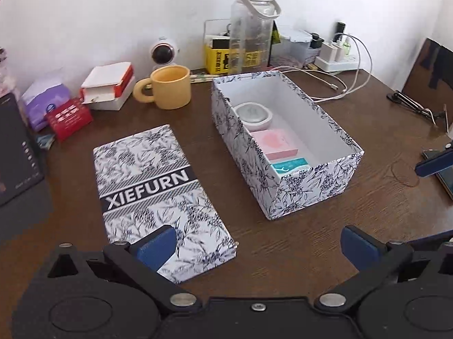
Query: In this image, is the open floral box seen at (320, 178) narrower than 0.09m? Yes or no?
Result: no
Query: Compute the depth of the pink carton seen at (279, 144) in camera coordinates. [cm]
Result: Depth: 47.6cm.
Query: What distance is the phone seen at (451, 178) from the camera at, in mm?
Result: It's roughly 480mm from the lens.
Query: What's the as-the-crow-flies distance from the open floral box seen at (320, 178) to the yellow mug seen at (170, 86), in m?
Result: Roughly 0.369m in a straight line.
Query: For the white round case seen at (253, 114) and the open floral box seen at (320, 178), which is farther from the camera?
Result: I'd go with the white round case.
